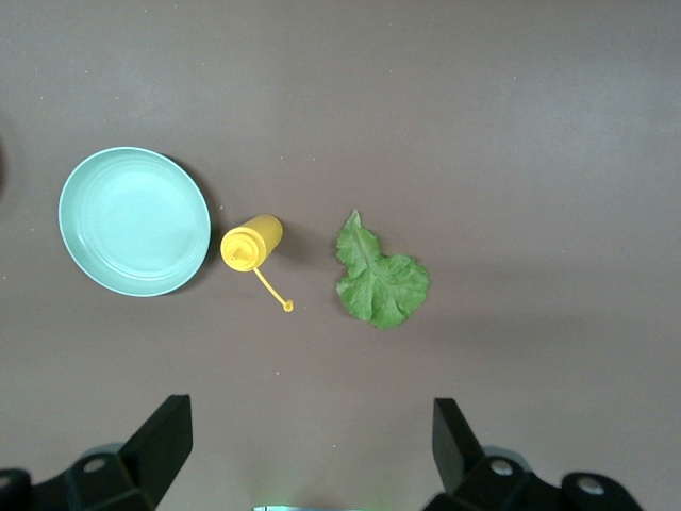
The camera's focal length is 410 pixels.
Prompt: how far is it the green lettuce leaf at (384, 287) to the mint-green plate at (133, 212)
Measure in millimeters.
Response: 357

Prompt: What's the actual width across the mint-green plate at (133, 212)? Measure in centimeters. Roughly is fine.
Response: 20

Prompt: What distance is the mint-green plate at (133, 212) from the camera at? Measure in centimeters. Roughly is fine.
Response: 55

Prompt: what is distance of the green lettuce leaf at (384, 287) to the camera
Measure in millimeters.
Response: 574

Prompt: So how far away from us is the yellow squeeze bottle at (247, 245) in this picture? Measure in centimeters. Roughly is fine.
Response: 41

